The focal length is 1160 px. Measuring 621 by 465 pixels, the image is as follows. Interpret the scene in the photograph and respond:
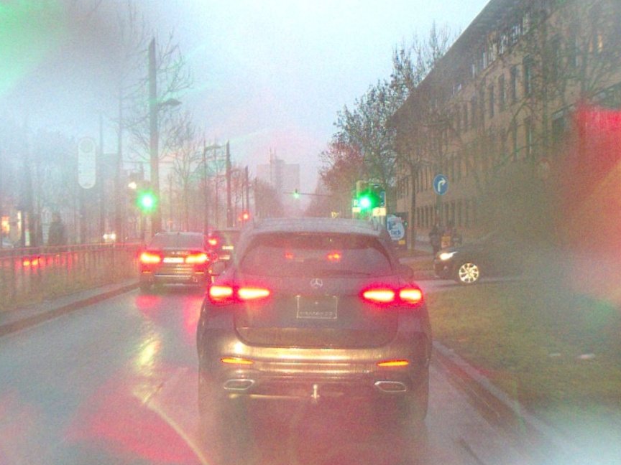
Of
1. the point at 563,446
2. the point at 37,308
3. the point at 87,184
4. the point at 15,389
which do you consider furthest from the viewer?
the point at 87,184

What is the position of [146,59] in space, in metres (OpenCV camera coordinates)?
(-5.36, -5.43, 38.11)

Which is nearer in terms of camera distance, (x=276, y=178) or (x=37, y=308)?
(x=276, y=178)

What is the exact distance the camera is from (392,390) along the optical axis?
8344mm

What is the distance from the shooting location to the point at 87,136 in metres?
31.6

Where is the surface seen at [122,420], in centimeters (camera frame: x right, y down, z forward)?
(-130, 124, 800)

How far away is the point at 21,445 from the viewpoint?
8117mm

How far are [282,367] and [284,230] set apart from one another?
3.10ft

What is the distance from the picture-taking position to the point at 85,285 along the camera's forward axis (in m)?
27.3

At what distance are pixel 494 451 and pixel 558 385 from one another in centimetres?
212

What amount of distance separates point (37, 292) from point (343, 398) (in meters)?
13.7

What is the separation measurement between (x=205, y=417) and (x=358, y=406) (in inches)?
43.1

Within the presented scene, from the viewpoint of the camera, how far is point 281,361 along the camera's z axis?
8.31 meters

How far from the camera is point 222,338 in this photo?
8.28 m

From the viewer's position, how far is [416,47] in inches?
1381

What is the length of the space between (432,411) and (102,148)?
24766 millimetres

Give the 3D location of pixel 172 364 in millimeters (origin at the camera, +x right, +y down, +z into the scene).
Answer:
(-992, 910, 8340)

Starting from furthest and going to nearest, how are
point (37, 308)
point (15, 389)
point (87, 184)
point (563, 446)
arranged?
point (87, 184)
point (37, 308)
point (15, 389)
point (563, 446)

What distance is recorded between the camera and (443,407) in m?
8.33

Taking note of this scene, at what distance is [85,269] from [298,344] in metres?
19.8

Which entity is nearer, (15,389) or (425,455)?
(425,455)

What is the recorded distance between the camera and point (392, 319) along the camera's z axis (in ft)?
27.6
